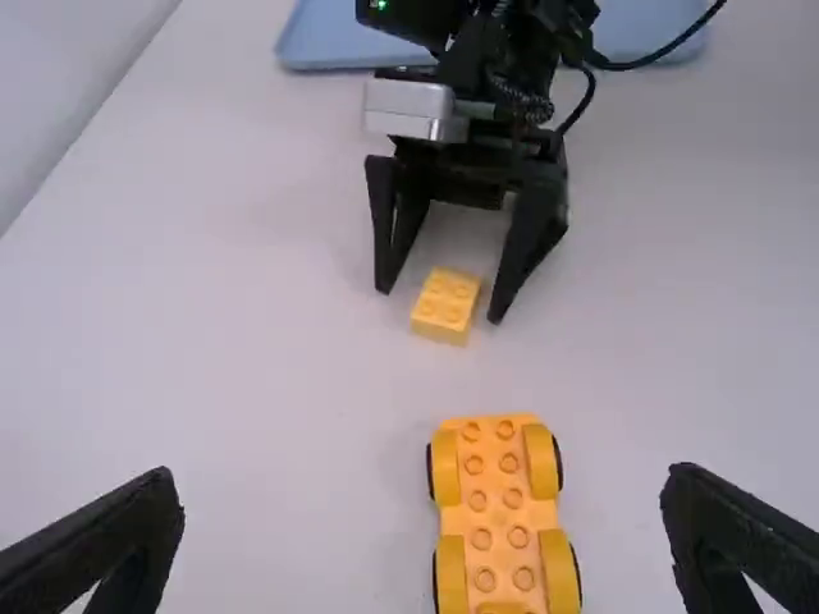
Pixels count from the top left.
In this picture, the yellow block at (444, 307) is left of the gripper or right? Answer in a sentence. To line up with the yellow block at (444, 307), the gripper must shift right.
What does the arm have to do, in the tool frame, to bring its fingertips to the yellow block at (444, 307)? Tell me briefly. Go 1.3 centimeters right, 5.1 centimeters down and 18.8 centimeters forward.
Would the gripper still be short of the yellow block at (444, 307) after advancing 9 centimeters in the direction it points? Yes.
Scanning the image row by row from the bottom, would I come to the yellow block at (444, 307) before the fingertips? No.
